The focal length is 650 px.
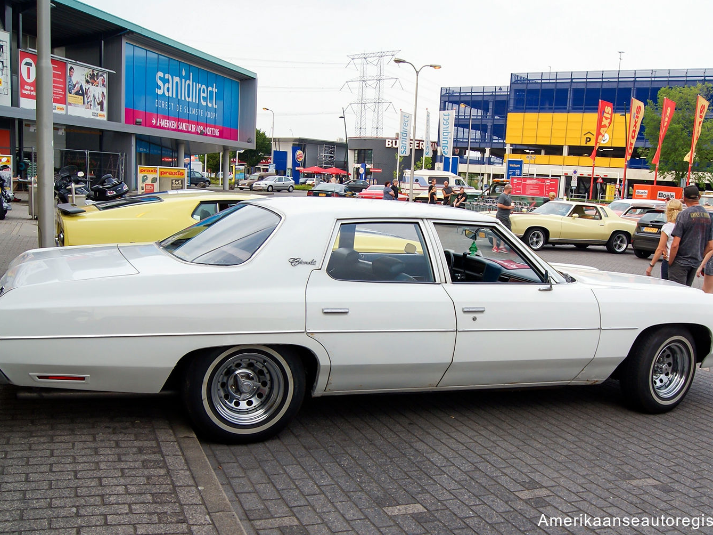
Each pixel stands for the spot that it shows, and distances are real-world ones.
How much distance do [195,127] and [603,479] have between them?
42548 mm

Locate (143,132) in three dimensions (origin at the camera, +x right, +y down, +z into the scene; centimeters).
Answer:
(-1214, -766, 3700)

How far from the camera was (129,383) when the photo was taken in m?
3.77

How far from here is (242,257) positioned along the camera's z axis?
407cm

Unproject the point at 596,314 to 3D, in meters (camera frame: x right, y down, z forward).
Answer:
(1.73, 0.34, 4.67)

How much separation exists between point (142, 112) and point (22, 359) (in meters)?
36.9

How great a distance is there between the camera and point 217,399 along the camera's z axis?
12.8 ft

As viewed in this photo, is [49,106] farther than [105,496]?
Yes

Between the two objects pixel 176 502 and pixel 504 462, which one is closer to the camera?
pixel 176 502

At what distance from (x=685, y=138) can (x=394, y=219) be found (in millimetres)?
53395

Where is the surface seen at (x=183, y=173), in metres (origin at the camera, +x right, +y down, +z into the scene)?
(-8.08, -4.40, 30.40)

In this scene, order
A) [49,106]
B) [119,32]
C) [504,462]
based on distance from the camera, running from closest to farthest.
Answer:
[504,462] < [49,106] < [119,32]

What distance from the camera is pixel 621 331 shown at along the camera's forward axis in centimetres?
476

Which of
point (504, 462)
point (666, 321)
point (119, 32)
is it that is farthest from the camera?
point (119, 32)

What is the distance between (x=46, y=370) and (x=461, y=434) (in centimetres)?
264

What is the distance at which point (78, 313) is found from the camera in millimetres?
3586

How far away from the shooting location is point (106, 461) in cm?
352

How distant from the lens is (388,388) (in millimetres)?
4324

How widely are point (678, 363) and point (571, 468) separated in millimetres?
1739

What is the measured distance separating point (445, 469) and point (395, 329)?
902 mm

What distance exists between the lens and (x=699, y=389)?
5956 mm

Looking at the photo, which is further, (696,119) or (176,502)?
(696,119)

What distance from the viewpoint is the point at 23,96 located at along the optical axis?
29.6 m
